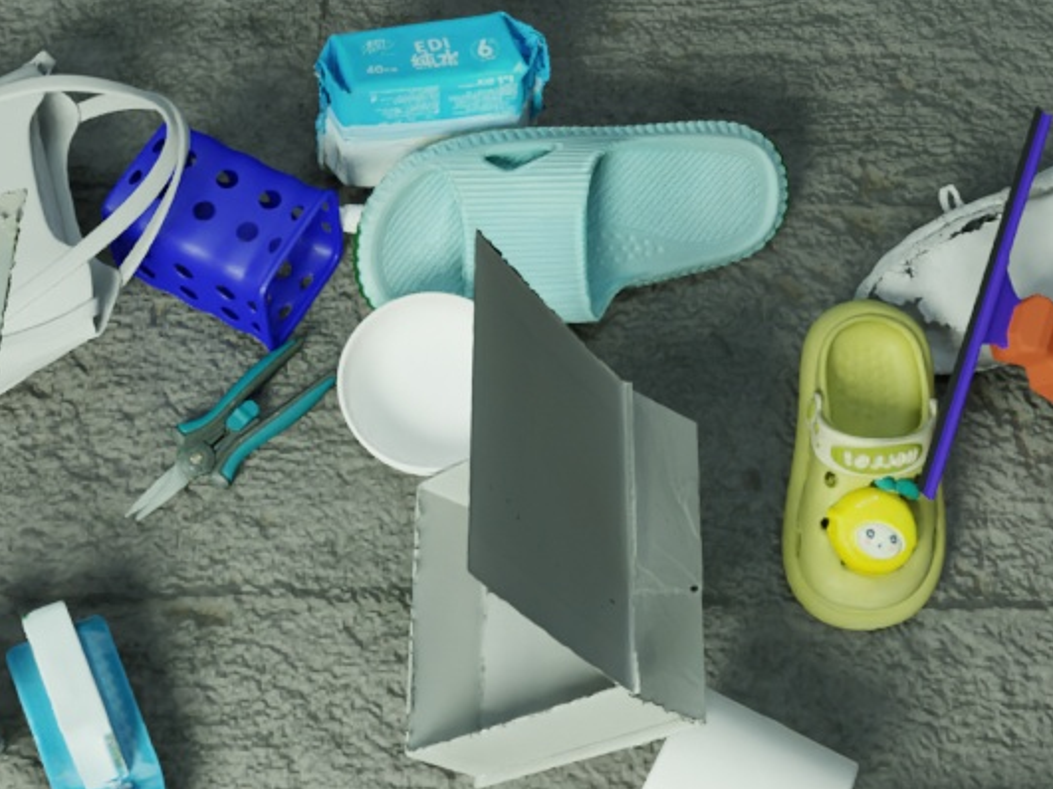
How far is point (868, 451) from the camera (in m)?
0.971
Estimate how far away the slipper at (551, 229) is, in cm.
108.0
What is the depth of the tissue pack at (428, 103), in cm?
110.8
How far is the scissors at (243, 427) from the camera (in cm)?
105.5
